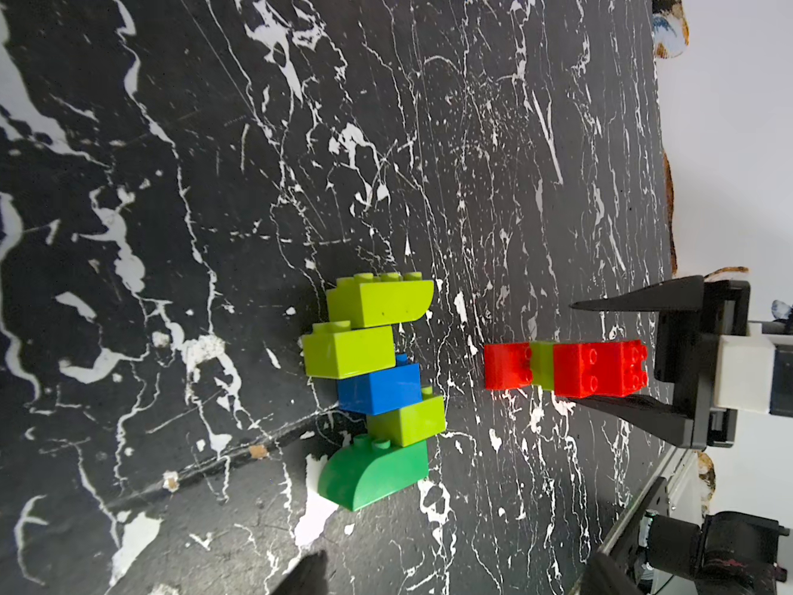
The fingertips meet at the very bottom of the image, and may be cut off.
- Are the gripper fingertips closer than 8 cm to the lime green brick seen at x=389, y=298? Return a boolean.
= false
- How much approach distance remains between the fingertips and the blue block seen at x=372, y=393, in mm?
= 95
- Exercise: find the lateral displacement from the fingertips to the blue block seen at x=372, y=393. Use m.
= 0.039 to the left
